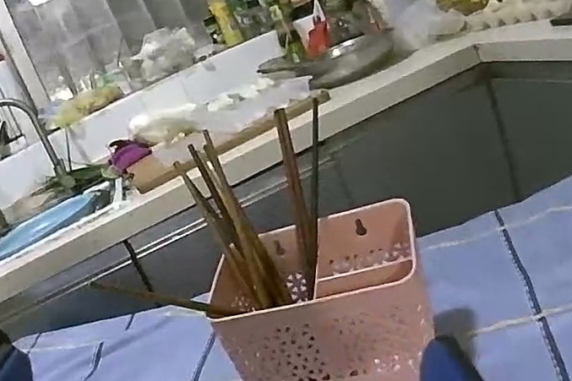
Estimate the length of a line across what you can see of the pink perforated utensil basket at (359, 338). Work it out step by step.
Real size ≈ 15.7 cm
Edge pixels: (217, 334), (426, 288)
Apparent size = √((426 - 217)² + (334 - 288)²) = 214 px
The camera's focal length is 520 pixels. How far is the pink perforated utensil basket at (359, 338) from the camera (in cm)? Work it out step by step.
Depth = focal length × real size / apparent size = 520 × 15.7 / 214 = 38.1 cm
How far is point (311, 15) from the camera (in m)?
1.338
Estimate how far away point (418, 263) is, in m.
0.338
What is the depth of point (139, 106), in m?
1.308
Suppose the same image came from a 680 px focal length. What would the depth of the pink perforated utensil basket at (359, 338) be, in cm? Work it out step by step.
Depth = focal length × real size / apparent size = 680 × 15.7 / 214 = 49.9 cm
